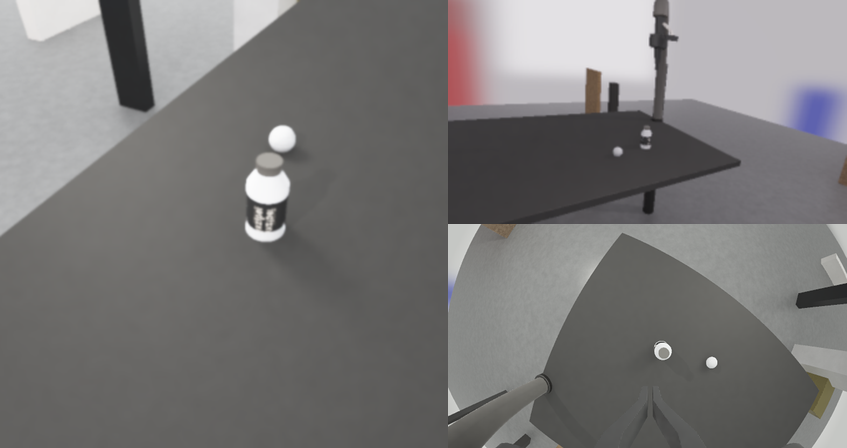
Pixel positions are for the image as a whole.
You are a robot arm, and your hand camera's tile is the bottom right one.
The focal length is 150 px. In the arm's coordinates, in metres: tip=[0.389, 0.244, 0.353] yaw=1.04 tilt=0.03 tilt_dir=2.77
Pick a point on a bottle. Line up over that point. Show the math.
Bottle: at (662, 350)
Where the gripper would land: (650, 346)
Gap right in the picture ≈ 0.032 m
Gap up in the picture ≈ 0.000 m
Picture right, in the arm's axes = (cos(yaw), sin(yaw)) = (cos(1.04), sin(1.04)) = (0.506, 0.862)
Picture up, in the arm's axes = (-sin(yaw), cos(yaw)) = (-0.862, 0.506)
Move = gap right * picture right + gap up * picture up = 0.032 * (0.506, 0.862) + 0.000 * (-0.862, 0.506) = (0.016, 0.028) m
Target = tip + move = (0.389, 0.244) + (0.016, 0.028) = (0.405, 0.272) m
Distance to move = sqrt(0.016^2 + 0.028^2) = 0.032 m
Already lined up (within 0.02 m)? 0.032 >= 0.02, so no
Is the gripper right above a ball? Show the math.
Ball: at (711, 362)
Where the gripper would land: (650, 346)
Gap right in the picture ≈ 0.202 m
Gap up in the picture ≈ -0.053 m
Picture right, in the arm's axes = (cos(yaw), sin(yaw)) = (cos(1.04), sin(1.04)) = (0.506, 0.862)
Picture up, in the arm's axes = (-sin(yaw), cos(yaw)) = (-0.862, 0.506)
Move = gap right * picture right + gap up * picture up = 0.202 * (0.506, 0.862) + (-0.053) * (-0.862, 0.506) = (0.148, 0.147) m
Target = tip + move = (0.389, 0.244) + (0.148, 0.147) = (0.537, 0.391) m
Distance to move = sqrt(0.148^2 + 0.147^2) = 0.209 m
Lined up (within 0.02 m)? 0.209 >= 0.02, so no
